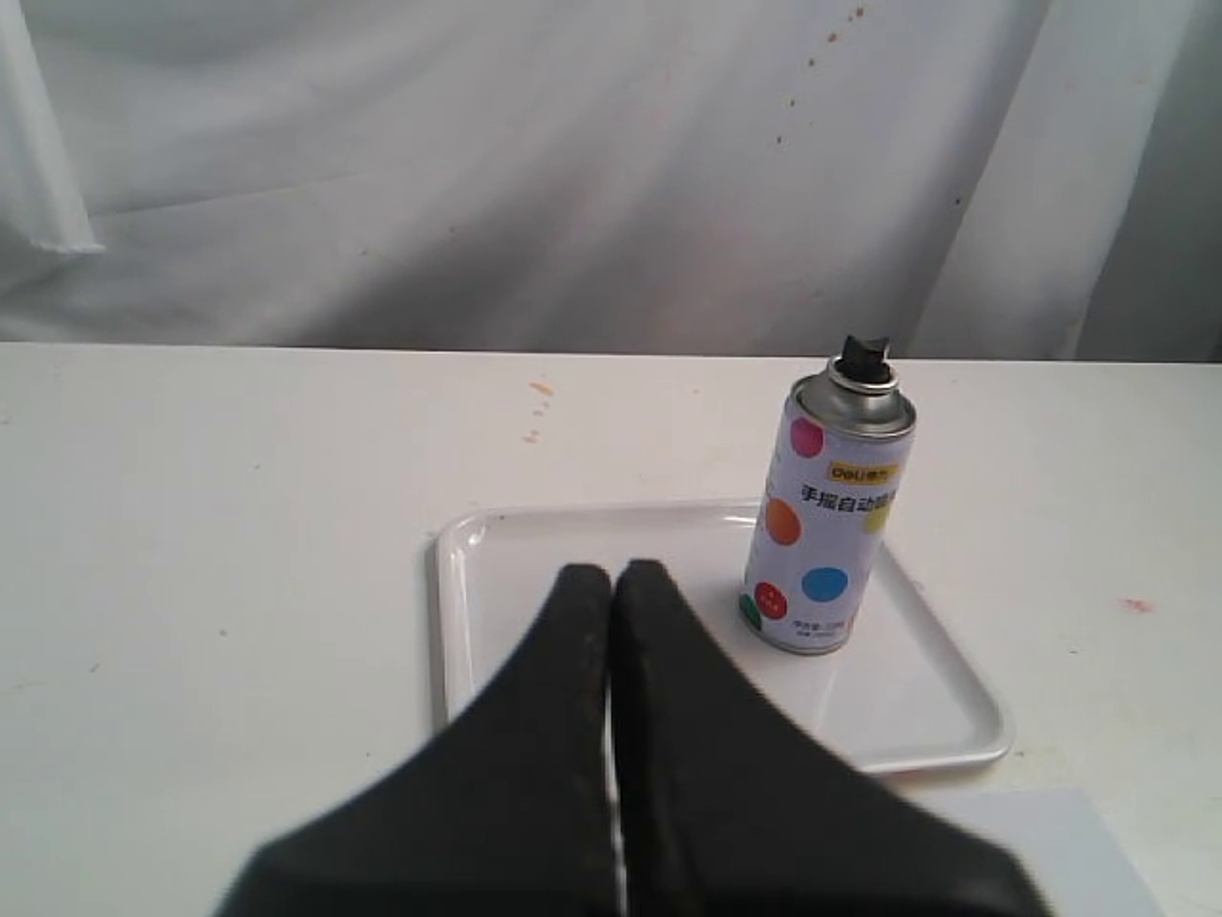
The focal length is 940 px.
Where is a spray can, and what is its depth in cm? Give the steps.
Position in the image: (846, 421)
Endpoints: (768, 477), (891, 508)
Apparent size = √((891 - 768)² + (508 - 477)²) = 127 px
Actual size ≈ 5.9 cm
Depth = focal length · actual size / apparent size = 940 · 5.9 / 127 = 43.7 cm
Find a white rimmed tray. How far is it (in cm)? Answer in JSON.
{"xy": [898, 702], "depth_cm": 46.5}
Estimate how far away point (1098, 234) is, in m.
0.893
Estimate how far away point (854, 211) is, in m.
0.872
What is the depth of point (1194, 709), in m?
0.482
